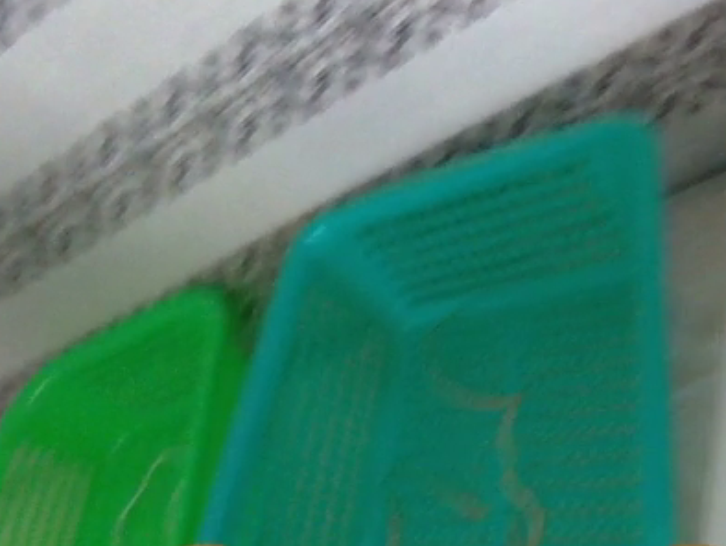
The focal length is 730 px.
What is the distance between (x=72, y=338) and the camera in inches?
25.62

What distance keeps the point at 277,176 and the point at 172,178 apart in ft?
0.23

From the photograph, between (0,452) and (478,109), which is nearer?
(478,109)

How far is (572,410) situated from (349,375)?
15.7 cm

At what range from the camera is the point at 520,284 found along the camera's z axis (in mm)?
494

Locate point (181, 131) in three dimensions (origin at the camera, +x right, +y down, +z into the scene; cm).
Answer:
(-11.6, -9.1, 48.9)

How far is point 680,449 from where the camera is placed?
371 millimetres

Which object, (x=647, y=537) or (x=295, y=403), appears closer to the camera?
(x=647, y=537)

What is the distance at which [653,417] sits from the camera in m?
0.28

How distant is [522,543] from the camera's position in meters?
0.39

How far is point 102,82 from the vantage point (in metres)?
0.46

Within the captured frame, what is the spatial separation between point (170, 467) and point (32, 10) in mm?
366

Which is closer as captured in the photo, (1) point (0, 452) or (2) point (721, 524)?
(2) point (721, 524)

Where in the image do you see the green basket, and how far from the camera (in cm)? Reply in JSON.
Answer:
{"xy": [58, 432], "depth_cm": 66.6}

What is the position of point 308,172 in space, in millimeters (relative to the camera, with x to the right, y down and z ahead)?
(-36, -68, 510)

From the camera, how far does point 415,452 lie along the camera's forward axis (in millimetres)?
476

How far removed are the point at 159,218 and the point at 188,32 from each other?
0.504 ft

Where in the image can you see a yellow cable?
[529,519]

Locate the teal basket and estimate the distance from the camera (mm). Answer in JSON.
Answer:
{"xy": [592, 209], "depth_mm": 438}

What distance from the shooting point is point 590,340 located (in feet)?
1.46
